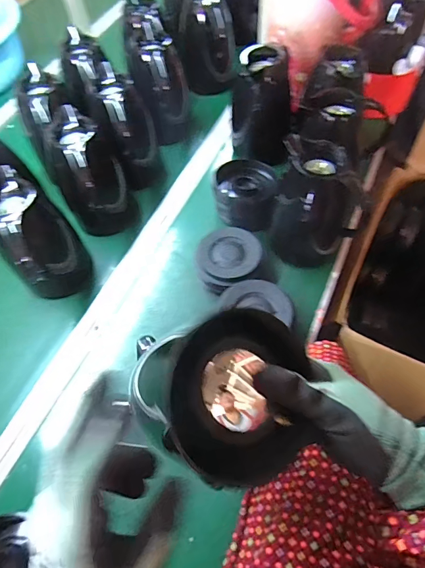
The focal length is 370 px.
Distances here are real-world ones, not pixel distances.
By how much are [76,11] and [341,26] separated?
766 millimetres

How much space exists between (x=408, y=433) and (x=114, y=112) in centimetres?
63.2

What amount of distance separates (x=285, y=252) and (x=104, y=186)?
1.141 feet

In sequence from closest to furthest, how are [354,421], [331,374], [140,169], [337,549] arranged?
[354,421]
[331,374]
[337,549]
[140,169]

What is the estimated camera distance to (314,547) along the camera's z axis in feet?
1.201

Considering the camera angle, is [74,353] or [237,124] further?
[237,124]

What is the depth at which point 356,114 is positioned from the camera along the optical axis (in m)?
0.619

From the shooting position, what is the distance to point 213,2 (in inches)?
31.61

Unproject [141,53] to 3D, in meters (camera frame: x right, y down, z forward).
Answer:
(-0.141, -0.457, 0.740)

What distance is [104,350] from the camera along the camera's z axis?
2.135 feet

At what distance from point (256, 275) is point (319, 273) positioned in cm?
11.9

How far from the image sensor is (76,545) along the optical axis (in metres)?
0.209

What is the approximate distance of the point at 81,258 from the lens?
68.1 centimetres

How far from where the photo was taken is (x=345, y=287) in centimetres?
68.1

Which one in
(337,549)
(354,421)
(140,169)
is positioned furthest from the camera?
(140,169)

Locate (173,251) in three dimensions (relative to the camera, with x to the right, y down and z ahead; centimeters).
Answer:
(-7.6, -6.3, 72.3)

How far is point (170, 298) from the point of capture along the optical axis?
68.7 cm

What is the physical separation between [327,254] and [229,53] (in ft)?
1.833

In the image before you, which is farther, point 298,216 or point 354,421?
point 298,216

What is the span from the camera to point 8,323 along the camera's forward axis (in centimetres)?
69.9

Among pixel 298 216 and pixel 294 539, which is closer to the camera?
pixel 294 539

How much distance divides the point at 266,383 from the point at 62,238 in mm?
472

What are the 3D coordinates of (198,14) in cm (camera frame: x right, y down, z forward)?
(-3.2, -60.5, 83.7)
